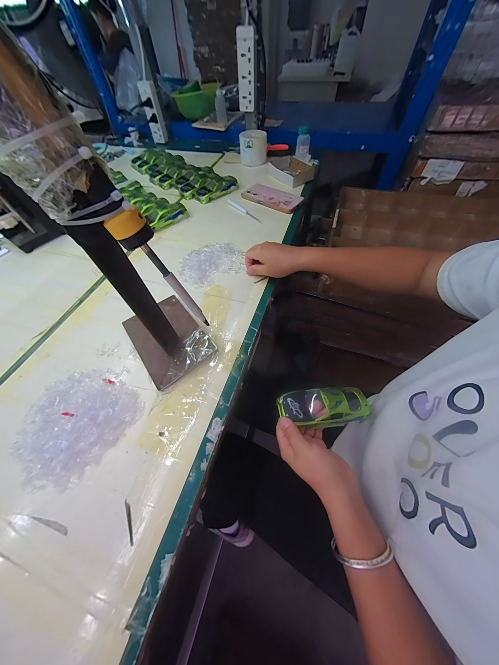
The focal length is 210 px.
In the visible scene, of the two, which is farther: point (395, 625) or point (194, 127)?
point (194, 127)

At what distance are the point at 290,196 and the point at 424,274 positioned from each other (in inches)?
15.18

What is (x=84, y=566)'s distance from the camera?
0.682ft

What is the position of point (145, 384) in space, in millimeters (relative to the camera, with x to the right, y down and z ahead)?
(-151, 76, 311)

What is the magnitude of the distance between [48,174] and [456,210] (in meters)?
0.983

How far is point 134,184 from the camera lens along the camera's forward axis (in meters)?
0.600

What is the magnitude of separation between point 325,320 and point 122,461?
1.810 ft

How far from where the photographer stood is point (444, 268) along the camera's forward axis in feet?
0.979

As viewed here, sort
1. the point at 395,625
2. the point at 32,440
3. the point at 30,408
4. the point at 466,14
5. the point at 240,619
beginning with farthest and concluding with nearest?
the point at 240,619
the point at 466,14
the point at 30,408
the point at 32,440
the point at 395,625

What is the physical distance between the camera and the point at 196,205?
1.872 ft

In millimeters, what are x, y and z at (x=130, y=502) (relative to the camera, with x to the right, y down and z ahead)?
(-131, 187, 236)

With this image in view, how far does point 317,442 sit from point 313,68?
254.8cm

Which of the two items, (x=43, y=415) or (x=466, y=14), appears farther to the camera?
(x=466, y=14)

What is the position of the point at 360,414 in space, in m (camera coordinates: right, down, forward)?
(0.157, 0.117, 0.305)

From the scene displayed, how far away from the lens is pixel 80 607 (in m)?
0.194

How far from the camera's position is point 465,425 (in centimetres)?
20.1

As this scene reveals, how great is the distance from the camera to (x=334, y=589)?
0.311 m

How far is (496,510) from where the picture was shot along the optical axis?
0.155m

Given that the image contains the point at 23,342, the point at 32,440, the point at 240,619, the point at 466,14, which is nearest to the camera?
the point at 32,440

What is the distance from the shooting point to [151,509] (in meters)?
0.233

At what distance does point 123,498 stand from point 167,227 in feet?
1.723

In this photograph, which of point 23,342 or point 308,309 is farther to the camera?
point 308,309

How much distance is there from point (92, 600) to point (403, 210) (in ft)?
3.381
